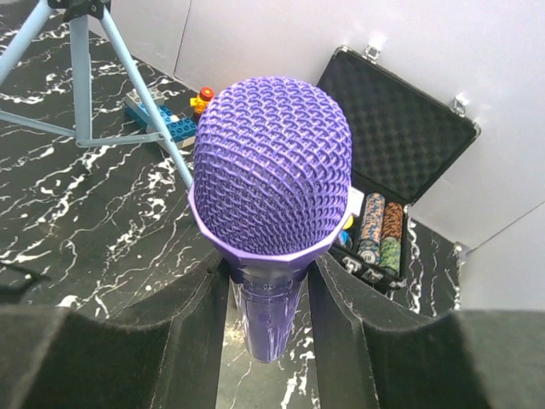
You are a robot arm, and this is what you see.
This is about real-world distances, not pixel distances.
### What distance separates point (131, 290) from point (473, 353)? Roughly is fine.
Approximately 454 mm.

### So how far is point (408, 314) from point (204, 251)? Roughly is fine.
Approximately 454 mm.

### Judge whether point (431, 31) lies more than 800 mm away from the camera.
No.

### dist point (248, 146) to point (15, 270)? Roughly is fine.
Approximately 444 mm.

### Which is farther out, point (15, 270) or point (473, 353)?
Point (15, 270).

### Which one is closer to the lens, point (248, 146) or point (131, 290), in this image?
Point (248, 146).

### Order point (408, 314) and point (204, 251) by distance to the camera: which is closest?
Point (408, 314).

